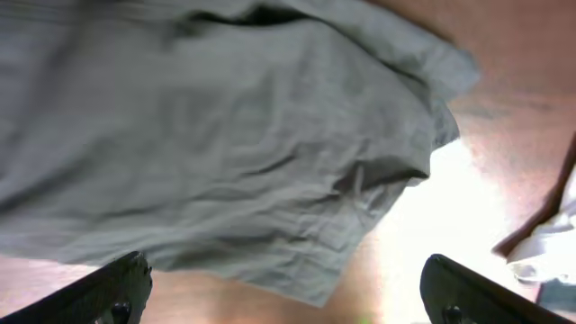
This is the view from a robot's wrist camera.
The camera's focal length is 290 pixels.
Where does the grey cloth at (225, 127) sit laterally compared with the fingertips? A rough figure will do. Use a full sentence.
Seen from the wrist camera, the grey cloth is offset from the fingertips by 6 centimeters to the left.

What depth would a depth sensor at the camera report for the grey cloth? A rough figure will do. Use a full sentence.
Relative to the camera, the grey cloth sits at a depth of 29 centimeters.

